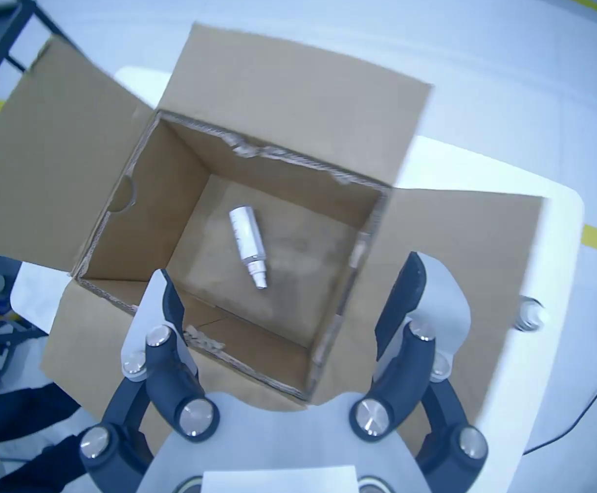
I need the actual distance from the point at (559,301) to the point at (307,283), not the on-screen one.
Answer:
That's roughly 41.6 cm.
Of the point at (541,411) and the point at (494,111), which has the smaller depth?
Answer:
The point at (541,411) is nearer.
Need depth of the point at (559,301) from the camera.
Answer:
I'd estimate 35.9 cm.
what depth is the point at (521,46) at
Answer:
108.7 cm from the camera.
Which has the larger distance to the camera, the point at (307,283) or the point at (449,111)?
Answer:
The point at (449,111) is more distant.
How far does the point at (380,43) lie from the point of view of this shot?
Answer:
116.6 cm.
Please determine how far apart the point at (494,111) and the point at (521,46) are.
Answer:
That's roughly 49.8 cm.
